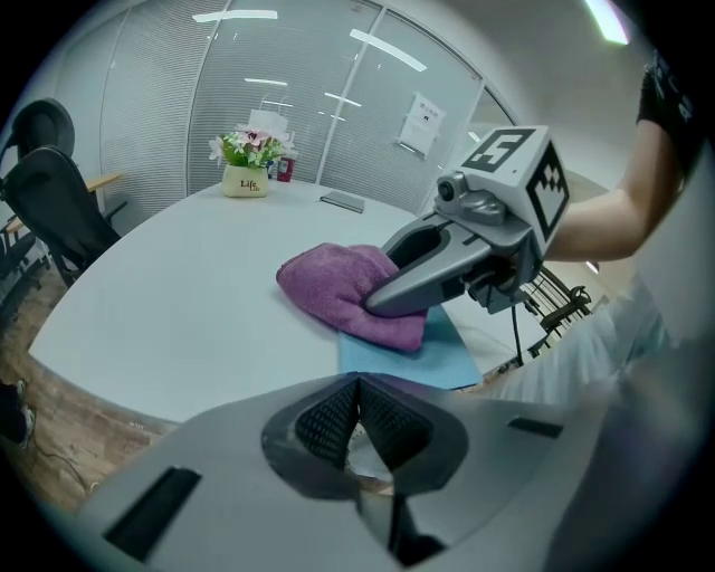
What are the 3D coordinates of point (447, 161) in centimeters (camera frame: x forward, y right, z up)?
(135.1, 91.5, 128.0)

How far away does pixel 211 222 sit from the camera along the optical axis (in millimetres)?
225

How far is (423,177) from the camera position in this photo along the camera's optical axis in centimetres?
142.2

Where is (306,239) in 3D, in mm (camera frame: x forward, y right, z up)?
(272, -85, 81)

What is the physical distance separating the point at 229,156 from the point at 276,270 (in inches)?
14.48

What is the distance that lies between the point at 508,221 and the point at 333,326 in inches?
6.45

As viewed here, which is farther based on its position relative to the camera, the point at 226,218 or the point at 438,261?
the point at 226,218

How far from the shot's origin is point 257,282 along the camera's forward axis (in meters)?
0.165

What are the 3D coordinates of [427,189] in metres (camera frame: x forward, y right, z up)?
(1.514, 0.721, 1.009)

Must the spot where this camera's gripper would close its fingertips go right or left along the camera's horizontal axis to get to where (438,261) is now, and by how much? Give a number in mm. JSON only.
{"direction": "right", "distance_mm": 50}

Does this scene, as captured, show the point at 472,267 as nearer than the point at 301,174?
Yes

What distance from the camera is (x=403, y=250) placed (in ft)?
0.532

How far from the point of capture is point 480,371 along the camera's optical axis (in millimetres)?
166

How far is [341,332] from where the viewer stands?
0.487 ft

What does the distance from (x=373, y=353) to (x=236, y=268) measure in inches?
6.85

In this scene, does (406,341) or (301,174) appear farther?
(301,174)

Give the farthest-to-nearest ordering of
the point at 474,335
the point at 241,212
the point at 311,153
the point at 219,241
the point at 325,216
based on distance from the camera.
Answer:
the point at 311,153 > the point at 325,216 > the point at 241,212 > the point at 474,335 > the point at 219,241

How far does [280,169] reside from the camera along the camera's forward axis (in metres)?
0.622

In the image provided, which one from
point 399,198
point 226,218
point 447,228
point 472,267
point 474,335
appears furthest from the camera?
point 399,198

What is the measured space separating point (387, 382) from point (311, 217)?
0.374 meters

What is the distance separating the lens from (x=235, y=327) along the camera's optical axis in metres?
0.118

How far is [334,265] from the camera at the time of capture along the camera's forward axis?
0.138 metres

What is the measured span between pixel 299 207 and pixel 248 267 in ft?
0.993

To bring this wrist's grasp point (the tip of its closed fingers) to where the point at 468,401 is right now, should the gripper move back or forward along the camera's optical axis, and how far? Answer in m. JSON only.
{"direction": "back", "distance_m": 0.054}

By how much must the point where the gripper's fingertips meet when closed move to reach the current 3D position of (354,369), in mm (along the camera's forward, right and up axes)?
(14, -10, -11)

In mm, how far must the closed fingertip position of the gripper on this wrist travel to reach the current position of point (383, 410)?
37

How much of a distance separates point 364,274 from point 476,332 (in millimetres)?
215
